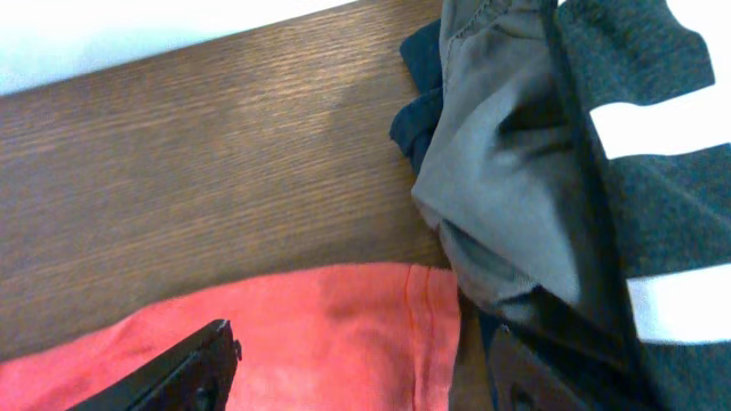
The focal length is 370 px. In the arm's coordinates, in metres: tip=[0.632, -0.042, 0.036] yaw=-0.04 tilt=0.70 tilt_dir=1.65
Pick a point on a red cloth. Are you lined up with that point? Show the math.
Red cloth: at (346, 329)
Spot straight below the gripper: (372, 331)
Error right in the picture ≈ -0.009 m
Error up in the picture ≈ 0.001 m
Picture right, in the arm's axes = (cos(yaw), sin(yaw)) = (cos(-0.04), sin(-0.04)) = (0.999, -0.040)
Picture up, in the arm's axes = (-sin(yaw), cos(yaw)) = (0.040, 0.999)
Move = error right * picture right + error up * picture up = -0.009 * (0.999, -0.040) + 0.001 * (0.040, 0.999) = (-0.009, 0.001) m
Goal = tip + move = (0.632, -0.042) + (-0.009, 0.001) = (0.623, -0.041) m
Length of the move = sqrt((-0.009)^2 + 0.001^2) = 0.009 m
Lined up (within 0.02 m)? 0.009 < 0.02, so yes
